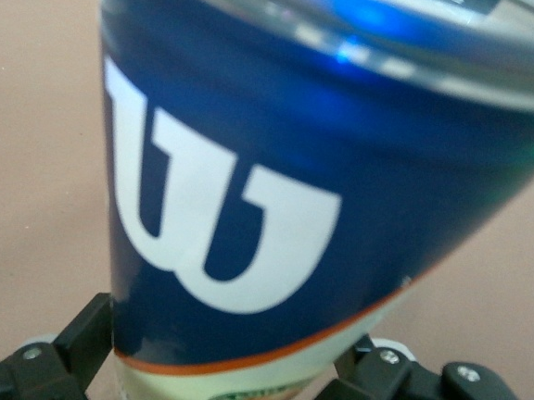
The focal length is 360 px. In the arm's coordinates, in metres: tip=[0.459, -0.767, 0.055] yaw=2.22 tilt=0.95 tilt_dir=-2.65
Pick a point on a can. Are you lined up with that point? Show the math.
Can: at (252, 188)
Where the gripper would land, going straight down: (223, 317)
Error right in the picture ≈ -0.008 m, after correcting for the viewing angle (in raw pixels, the point is right of the landing spot)
Error up in the picture ≈ -0.018 m, after correcting for the viewing angle (in raw pixels, the point is above the landing spot)
Picture right, in the arm's axes = (cos(yaw), sin(yaw)) = (cos(2.22), sin(2.22)) = (-0.605, 0.797)
Picture up, in the arm's axes = (-sin(yaw), cos(yaw)) = (-0.797, -0.605)
Move = error right × picture right + error up × picture up = -0.008 × (-0.605, 0.797) + (-0.018) × (-0.797, -0.605) = (0.019, 0.005) m
Target = tip + move = (0.459, -0.767) + (0.019, 0.005) = (0.478, -0.762) m
Distance to move = √(0.019² + 0.005²) = 0.01965 m
Lined up (within 0.02 m)? 0.01965 < 0.02, so yes
